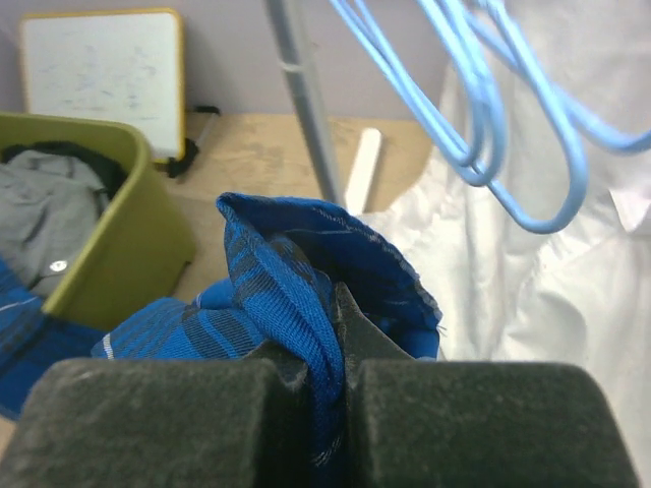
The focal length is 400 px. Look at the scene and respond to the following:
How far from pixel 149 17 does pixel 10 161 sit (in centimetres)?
27.0

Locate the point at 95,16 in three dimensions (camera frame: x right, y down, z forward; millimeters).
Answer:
(-351, -344, 583)

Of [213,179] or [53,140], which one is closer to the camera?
[53,140]

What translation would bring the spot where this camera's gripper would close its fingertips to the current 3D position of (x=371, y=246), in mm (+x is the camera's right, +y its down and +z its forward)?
(14, -17, -19)

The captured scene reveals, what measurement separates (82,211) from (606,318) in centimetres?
48.3

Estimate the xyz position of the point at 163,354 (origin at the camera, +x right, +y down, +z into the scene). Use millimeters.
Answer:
(-41, 26, 97)

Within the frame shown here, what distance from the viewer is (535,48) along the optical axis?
0.25 m

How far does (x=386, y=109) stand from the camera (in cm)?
61.0

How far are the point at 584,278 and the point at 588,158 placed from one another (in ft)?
0.27

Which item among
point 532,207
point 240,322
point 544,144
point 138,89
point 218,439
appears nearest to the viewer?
point 218,439

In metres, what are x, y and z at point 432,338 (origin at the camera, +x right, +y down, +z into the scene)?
(0.038, 0.034, 0.152)

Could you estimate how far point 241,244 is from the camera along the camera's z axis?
10.1 centimetres

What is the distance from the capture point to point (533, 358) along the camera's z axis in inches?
11.66

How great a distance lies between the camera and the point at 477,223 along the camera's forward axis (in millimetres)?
337

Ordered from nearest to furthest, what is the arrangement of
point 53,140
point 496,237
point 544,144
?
point 544,144 < point 496,237 < point 53,140

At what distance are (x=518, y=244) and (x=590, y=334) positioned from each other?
0.08 meters

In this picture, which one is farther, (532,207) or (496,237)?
(496,237)

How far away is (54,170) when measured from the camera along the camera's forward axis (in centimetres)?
48.6

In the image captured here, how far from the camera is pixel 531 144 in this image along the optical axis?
267 millimetres

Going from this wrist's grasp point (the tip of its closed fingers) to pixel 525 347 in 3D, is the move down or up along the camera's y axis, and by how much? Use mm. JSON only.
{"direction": "down", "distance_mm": 58}

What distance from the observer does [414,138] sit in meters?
0.59

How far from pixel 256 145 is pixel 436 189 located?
30.0cm

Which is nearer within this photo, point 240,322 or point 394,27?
point 240,322

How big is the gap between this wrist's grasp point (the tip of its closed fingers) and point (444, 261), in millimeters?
260

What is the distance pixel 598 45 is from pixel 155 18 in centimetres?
56.5

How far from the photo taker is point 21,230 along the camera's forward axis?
43.3 cm

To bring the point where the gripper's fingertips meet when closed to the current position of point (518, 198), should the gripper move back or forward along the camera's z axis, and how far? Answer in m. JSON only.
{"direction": "forward", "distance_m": 0.144}
